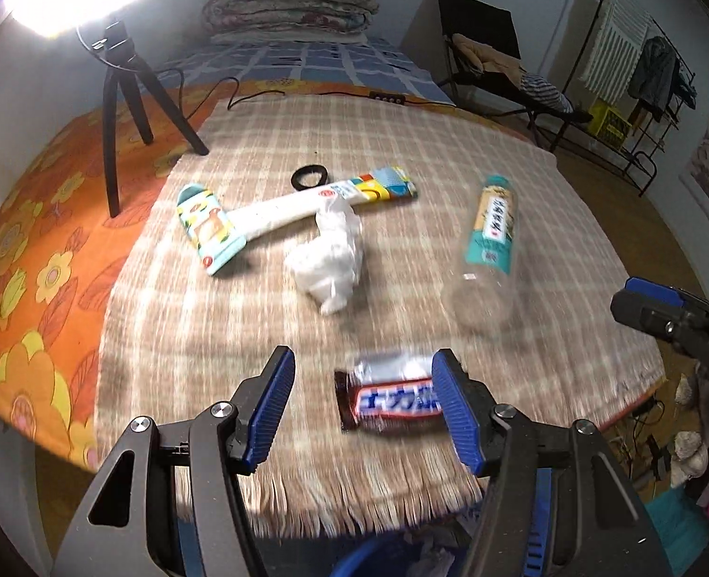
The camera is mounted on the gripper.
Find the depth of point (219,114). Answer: 341 mm
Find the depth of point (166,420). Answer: 143 mm
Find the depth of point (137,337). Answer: 162 mm
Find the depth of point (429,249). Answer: 252 mm
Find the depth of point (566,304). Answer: 252 mm
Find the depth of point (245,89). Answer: 430 mm
